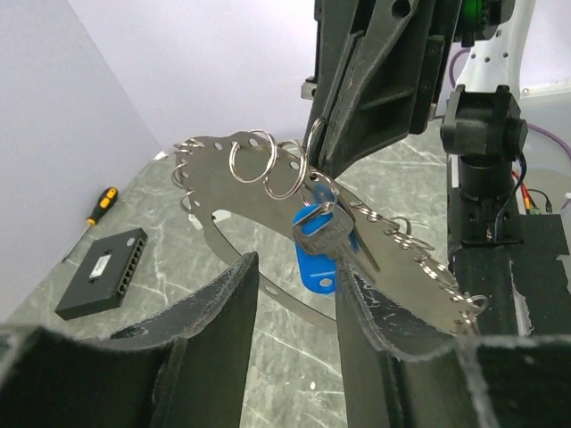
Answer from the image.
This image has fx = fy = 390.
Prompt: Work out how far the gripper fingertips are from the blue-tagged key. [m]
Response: 0.02 meters

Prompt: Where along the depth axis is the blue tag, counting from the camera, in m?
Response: 0.16 meters

